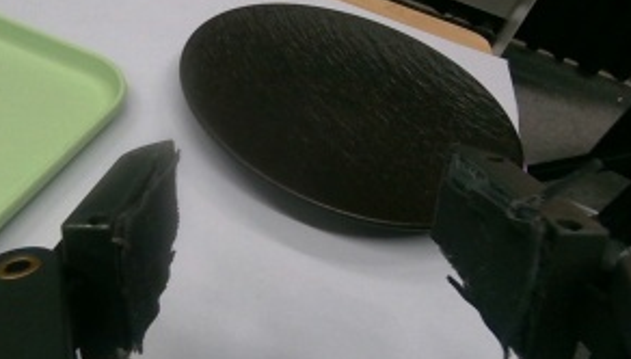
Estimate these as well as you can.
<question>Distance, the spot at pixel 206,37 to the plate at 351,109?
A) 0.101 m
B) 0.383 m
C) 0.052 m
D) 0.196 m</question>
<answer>A</answer>
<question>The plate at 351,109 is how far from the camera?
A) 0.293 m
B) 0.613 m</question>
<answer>A</answer>
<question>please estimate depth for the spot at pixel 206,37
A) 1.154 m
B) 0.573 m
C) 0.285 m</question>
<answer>C</answer>
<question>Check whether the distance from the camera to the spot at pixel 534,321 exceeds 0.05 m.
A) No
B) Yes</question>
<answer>B</answer>
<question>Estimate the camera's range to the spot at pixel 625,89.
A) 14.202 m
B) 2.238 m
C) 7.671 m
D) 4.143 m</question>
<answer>B</answer>
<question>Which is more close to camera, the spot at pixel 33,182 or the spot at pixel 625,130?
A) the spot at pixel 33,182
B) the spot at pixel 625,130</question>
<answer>A</answer>
